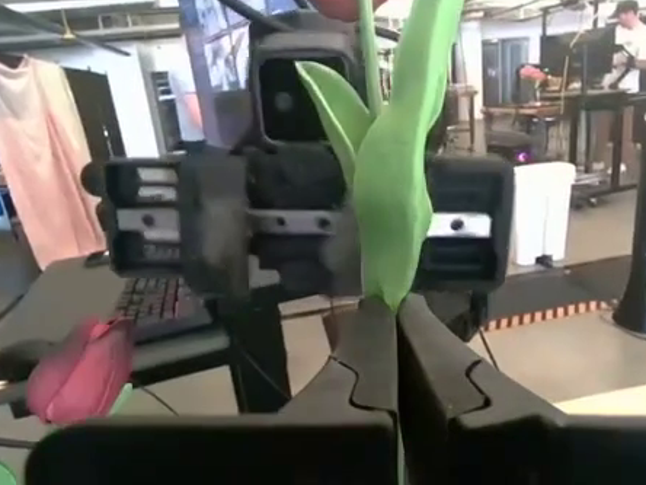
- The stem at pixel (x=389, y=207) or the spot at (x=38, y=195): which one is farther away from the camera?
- the spot at (x=38, y=195)
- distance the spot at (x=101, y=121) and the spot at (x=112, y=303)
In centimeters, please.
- 380.1 centimeters
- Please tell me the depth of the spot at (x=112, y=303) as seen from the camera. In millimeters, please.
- 815 millimeters
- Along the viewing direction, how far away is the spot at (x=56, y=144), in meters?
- 3.594 meters
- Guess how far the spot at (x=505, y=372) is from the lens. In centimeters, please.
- 202.4 centimeters
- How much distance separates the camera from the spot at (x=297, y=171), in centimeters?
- 21.8 centimeters
